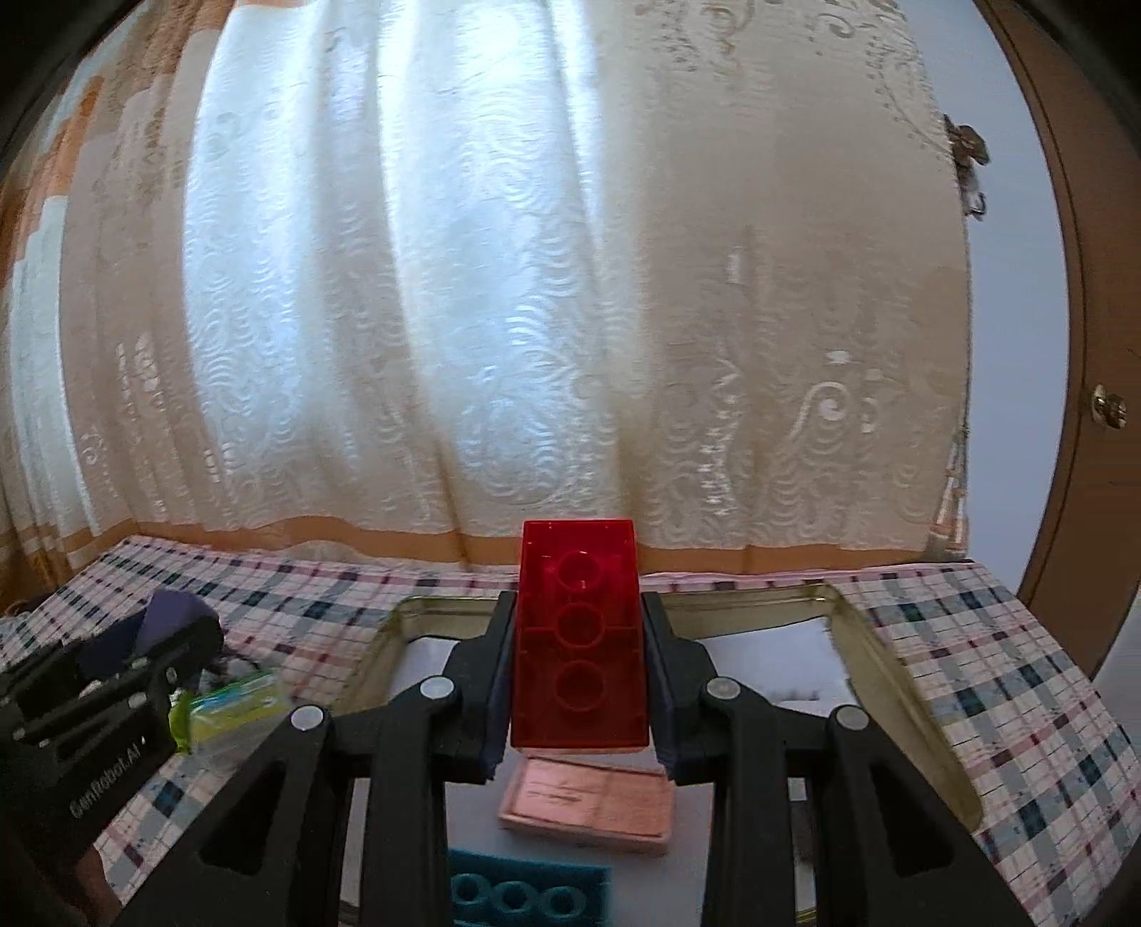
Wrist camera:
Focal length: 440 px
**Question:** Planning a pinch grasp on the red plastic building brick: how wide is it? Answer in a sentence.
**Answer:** The red plastic building brick is roughly 3.0 cm across.

